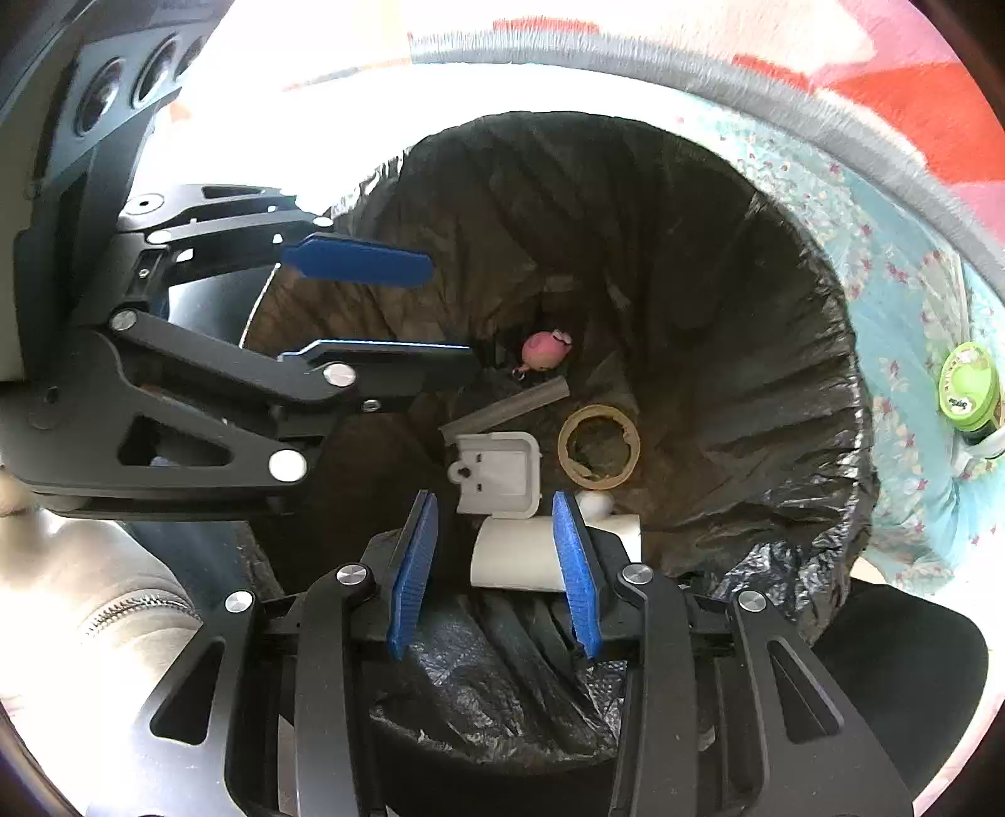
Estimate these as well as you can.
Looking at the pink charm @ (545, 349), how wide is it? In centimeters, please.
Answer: 3.5cm
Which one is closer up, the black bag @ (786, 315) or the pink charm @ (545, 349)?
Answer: The black bag
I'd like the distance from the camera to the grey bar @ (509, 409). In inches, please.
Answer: 10.4in
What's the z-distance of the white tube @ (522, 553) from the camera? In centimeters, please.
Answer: 21.9cm
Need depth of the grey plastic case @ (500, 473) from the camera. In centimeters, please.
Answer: 25.6cm
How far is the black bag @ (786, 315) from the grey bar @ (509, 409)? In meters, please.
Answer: 0.192m
